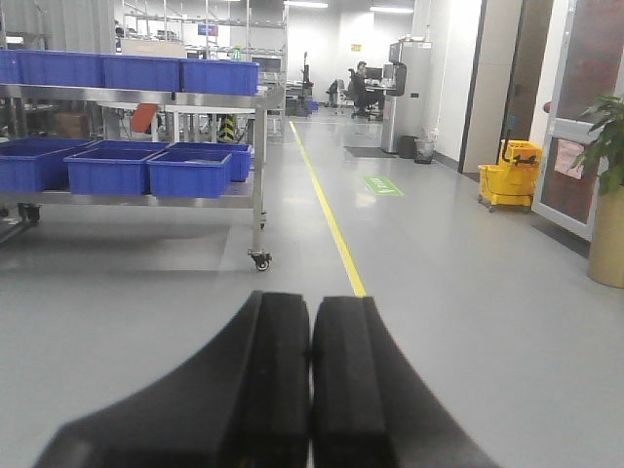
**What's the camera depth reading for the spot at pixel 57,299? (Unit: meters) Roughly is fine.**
Approx. 2.1 m.

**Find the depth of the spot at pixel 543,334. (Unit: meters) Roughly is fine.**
Approx. 2.0 m.

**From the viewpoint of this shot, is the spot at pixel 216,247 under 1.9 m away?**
No.

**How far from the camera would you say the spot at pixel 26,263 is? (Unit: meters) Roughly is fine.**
Approx. 2.4 m.

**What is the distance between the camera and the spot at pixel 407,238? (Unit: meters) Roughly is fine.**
Approx. 3.1 m.

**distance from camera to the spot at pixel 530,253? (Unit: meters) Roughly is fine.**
Approx. 2.9 m.

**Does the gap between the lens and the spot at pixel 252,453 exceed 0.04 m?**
Yes.

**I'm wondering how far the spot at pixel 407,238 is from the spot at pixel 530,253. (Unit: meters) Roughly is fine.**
Approx. 0.7 m.

